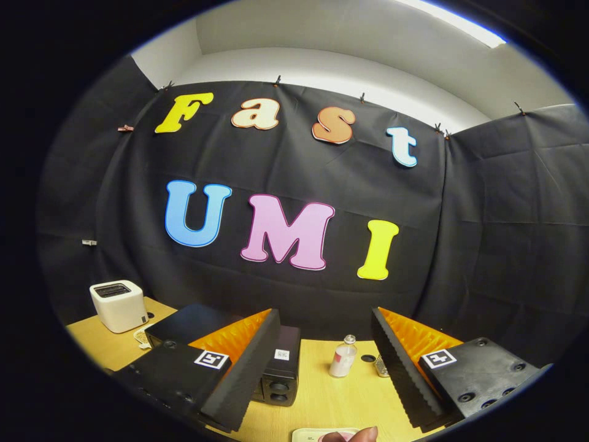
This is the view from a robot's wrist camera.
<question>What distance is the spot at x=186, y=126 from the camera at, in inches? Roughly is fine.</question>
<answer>33 inches.</answer>
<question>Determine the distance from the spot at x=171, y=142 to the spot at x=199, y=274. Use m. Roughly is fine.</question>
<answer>0.76 metres.</answer>
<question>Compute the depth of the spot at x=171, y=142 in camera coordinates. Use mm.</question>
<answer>821 millimetres.</answer>
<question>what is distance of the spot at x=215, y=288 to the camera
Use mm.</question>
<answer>798 millimetres.</answer>
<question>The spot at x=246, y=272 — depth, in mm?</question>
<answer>804 millimetres.</answer>
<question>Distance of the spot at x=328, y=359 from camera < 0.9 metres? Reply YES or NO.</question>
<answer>YES.</answer>
